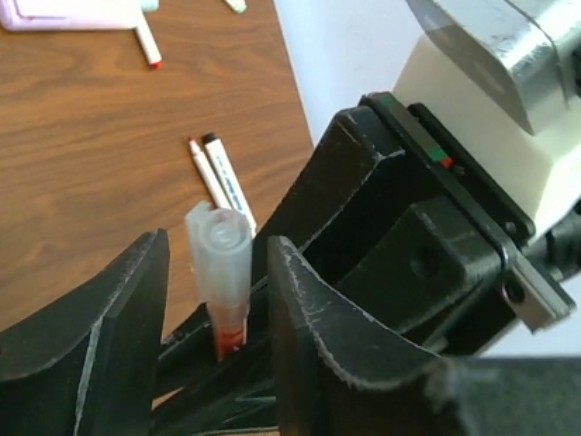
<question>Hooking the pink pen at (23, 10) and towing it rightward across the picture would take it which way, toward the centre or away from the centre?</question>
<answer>toward the centre</answer>
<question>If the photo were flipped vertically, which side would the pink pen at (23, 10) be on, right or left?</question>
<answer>left</answer>
